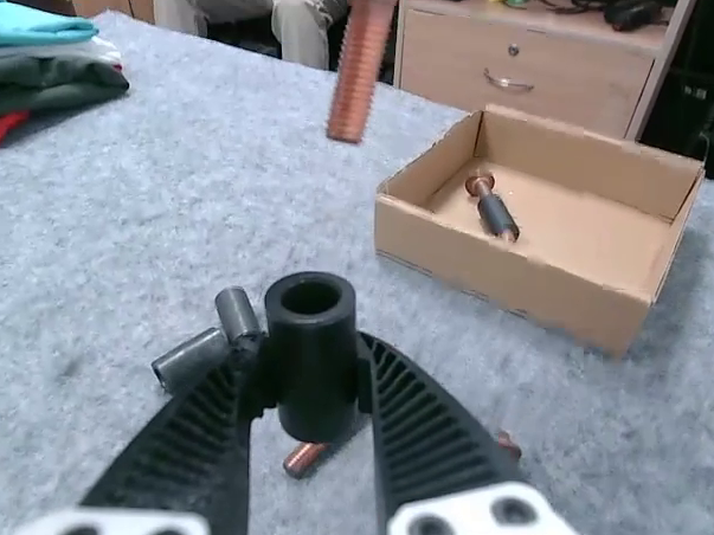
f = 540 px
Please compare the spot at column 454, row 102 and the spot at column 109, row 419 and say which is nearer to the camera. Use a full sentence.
When the spot at column 454, row 102 and the spot at column 109, row 419 are compared by distance to the camera, the closer is the spot at column 109, row 419.
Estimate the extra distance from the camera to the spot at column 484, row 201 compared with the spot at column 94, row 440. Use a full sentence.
The spot at column 484, row 201 sits deeper in the scene than the spot at column 94, row 440, by 0.110 meters.
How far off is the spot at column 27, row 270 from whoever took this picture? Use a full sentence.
The depth at the spot at column 27, row 270 is 0.313 meters.
